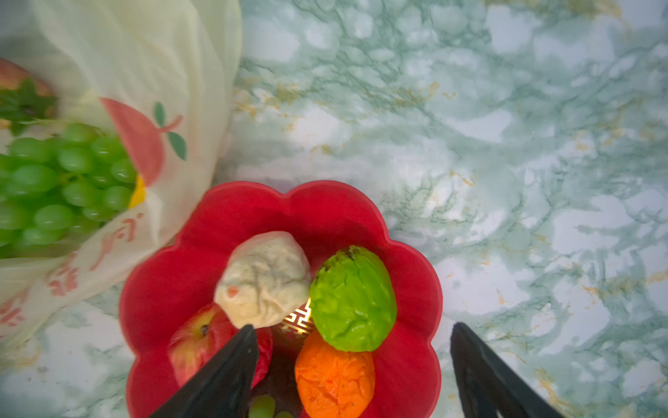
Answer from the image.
### Pretend the robot grabs the red apple-like fruit at (207,331) and brings it to the bumpy green fruit at (353,301). Does the gripper carry it left or right in the frame?
A: left B: right
B

### Is the bumpy green fruit at (353,301) narrow enough to fit between gripper fingers that open to 10 centimetres?
A: Yes B: No
A

### To get to the bumpy green fruit at (353,301), must the plastic bag at (163,110) move right or left in the picture?
A: right B: left
A

### Which vertical direction in the frame gets the plastic bag at (163,110) over to the red apple-like fruit at (207,331)?
A: up B: down
B

### The plastic bag at (163,110) is the goal: which vertical direction on screen gets the bumpy green fruit at (353,301) there?
A: down B: up
B

